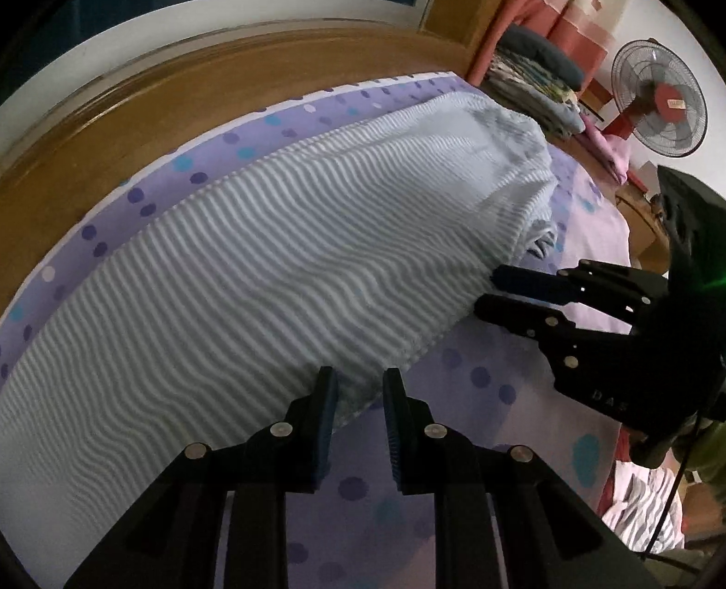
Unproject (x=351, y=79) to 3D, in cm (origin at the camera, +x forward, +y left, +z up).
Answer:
(25.8, 1.2, 24.7)

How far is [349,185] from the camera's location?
18.7cm

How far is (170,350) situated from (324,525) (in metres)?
0.11

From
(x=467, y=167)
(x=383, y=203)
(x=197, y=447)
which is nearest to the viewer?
(x=197, y=447)

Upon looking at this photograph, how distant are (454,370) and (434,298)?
4.2 centimetres

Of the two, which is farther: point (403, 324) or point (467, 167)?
point (467, 167)

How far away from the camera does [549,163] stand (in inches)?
10.35

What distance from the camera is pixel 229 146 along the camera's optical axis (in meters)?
0.18

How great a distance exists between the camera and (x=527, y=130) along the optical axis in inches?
11.01

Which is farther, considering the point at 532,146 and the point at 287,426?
the point at 532,146

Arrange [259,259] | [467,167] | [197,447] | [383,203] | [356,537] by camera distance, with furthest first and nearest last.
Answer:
1. [467,167]
2. [383,203]
3. [259,259]
4. [356,537]
5. [197,447]

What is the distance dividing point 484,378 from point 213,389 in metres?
0.14

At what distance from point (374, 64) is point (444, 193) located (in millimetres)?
215

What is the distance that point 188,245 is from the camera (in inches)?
5.42

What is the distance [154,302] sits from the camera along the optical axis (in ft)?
0.39

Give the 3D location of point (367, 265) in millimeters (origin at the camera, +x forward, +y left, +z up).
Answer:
(154, -3, 16)

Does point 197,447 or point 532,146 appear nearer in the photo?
point 197,447

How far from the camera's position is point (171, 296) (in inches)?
4.83

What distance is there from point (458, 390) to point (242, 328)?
0.11 metres

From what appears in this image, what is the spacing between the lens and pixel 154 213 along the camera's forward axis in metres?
0.14

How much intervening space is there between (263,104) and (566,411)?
342mm

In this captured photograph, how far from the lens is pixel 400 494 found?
0.11m

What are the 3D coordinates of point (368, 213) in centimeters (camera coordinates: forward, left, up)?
(17.8, -0.4, 5.2)
